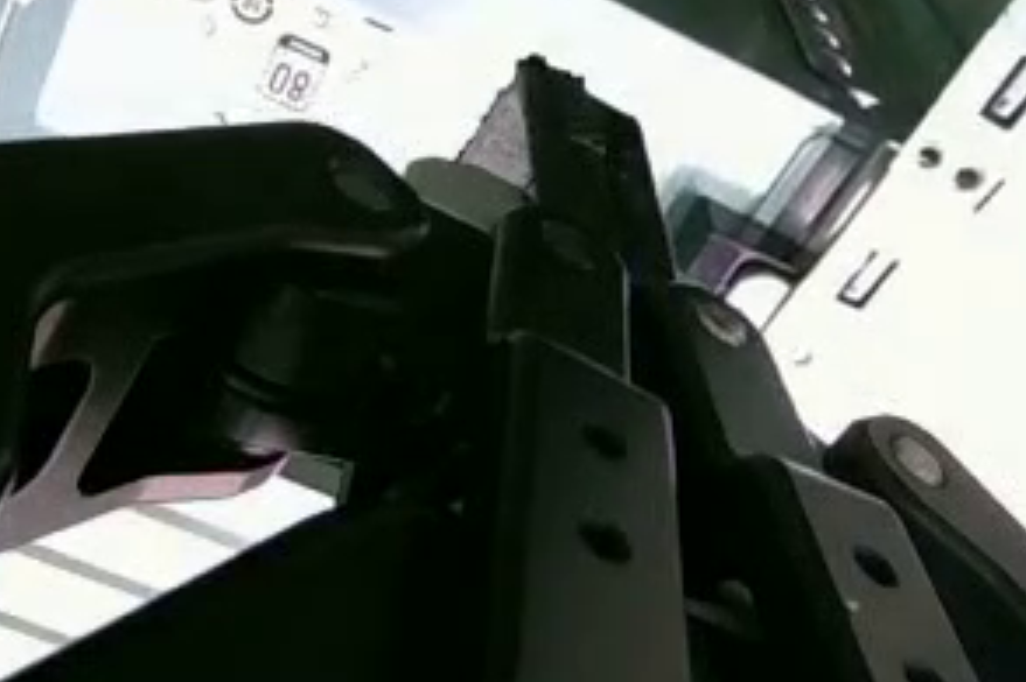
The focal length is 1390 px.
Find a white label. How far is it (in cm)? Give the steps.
Location: (190, 33)
Endpoints: (73, 7), (360, 130)
Apparent size = sqrt((360 - 73)**2 + (130 - 7)**2) = 312 px
Real size ~ 4.9 cm
Distance = focal length * real size / apparent size = 1390 * 4.9 / 312 = 21.8 cm
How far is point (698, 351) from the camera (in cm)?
11.9
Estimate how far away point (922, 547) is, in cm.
10.9
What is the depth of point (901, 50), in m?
0.256
